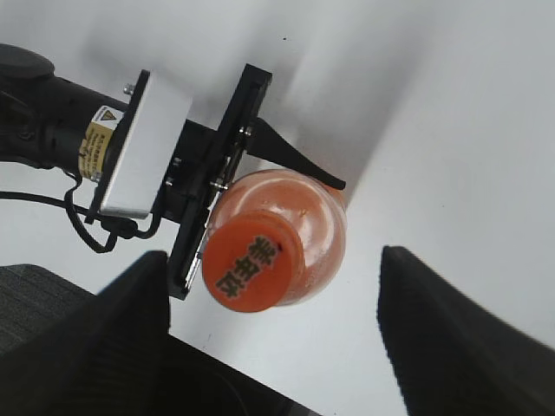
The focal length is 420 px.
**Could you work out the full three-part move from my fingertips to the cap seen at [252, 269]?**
Roughly 0.7cm left, 0.1cm up and 0.5cm forward.

